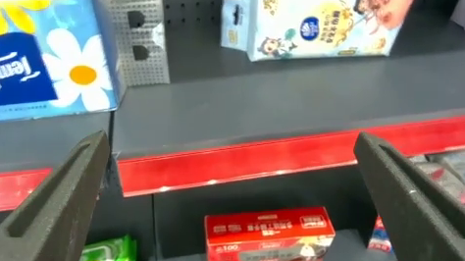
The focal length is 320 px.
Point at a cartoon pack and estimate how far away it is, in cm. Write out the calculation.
Location: (322, 15)
Endpoints: (223, 17), (404, 17)
Apparent span = 404 − 223 = 181 px
Actual span ≈ 24.5 cm
Depth = focal length × actual span ÷ apparent span = 320 × 24.5 ÷ 181 = 43.3 cm
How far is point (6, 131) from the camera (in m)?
0.363
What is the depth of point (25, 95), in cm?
35.7
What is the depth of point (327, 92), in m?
0.401
